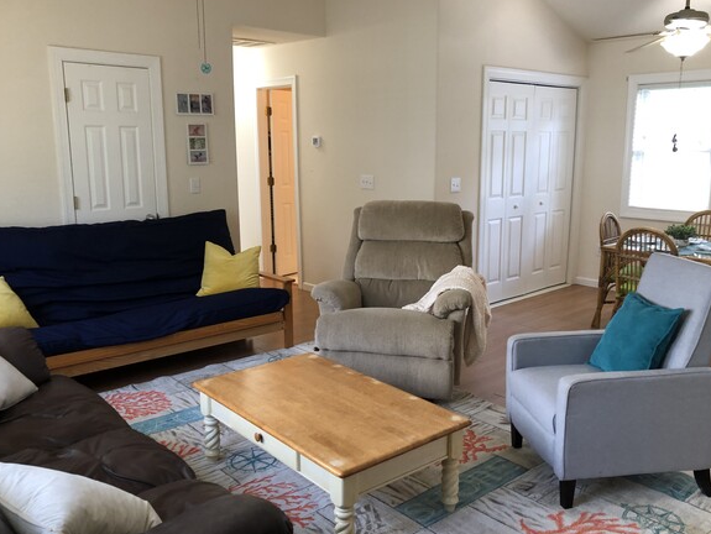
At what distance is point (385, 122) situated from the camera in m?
5.33

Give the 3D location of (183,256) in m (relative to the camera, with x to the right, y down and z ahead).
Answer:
(-1.20, -0.07, 4.57)

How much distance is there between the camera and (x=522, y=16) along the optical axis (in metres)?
5.44

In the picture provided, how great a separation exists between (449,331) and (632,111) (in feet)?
12.2

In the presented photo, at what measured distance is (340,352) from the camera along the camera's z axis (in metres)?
3.63

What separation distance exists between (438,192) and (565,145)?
1912 mm

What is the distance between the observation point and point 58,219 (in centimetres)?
439

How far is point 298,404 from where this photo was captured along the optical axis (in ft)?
8.64

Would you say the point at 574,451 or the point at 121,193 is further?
the point at 121,193

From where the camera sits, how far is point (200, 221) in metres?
4.75

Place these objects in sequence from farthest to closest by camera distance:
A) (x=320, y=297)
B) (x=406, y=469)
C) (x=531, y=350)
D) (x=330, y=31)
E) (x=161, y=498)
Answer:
1. (x=330, y=31)
2. (x=320, y=297)
3. (x=531, y=350)
4. (x=406, y=469)
5. (x=161, y=498)

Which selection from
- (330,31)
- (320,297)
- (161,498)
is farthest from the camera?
(330,31)

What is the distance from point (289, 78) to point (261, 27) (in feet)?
2.90

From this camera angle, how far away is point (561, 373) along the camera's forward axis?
285 cm

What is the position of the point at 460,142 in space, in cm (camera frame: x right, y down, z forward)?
(83, -98, 513)

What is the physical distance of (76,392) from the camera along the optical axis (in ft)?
9.16

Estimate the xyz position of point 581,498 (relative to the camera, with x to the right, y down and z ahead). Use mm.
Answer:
(916, 938, 2614)

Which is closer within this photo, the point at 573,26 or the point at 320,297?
the point at 320,297

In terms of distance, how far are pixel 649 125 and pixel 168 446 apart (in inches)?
198

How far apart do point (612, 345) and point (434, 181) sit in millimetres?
2475

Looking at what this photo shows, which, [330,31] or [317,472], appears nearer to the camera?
[317,472]

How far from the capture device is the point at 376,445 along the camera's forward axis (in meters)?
2.27

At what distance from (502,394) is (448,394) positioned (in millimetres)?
465
